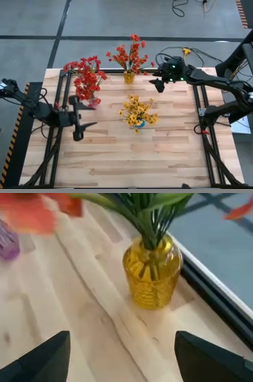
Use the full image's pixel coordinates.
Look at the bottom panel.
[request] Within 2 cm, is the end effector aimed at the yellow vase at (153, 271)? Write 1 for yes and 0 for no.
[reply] 0
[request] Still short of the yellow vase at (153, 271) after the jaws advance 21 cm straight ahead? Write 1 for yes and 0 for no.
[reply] 0
